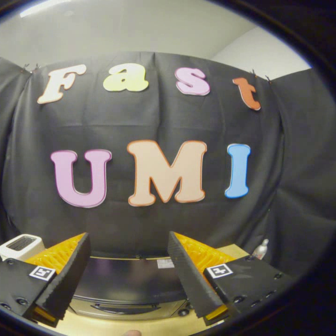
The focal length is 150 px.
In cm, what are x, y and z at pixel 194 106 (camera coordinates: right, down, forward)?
(14.6, -34.7, 70.0)

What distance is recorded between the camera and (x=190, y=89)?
715 millimetres

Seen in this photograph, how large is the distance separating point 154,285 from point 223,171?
62.7 cm

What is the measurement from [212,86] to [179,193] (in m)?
0.706

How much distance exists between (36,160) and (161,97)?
70.1 centimetres

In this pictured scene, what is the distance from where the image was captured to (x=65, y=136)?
561 millimetres

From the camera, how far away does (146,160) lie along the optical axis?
0.622 meters

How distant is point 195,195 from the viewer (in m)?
0.686

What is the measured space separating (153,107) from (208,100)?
0.310 meters

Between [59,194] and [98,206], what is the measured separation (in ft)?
0.641

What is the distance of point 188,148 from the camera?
0.672m

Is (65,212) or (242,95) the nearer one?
(65,212)

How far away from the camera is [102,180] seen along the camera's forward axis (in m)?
0.585

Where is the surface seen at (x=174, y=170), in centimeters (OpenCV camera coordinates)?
(3.0, 1.0, 65.6)

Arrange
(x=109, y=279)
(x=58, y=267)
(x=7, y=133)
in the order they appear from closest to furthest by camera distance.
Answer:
(x=58, y=267)
(x=109, y=279)
(x=7, y=133)

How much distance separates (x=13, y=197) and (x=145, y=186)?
716 mm

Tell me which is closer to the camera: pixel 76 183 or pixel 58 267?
pixel 58 267

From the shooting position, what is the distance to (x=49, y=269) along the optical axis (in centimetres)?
4.7

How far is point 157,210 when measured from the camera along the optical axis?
2.109 ft

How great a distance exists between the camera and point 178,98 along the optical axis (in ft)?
2.236

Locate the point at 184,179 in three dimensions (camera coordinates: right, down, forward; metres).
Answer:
(0.072, 0.054, 0.669)

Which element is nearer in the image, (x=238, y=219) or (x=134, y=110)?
(x=134, y=110)

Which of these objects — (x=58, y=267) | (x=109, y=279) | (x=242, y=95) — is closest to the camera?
(x=58, y=267)
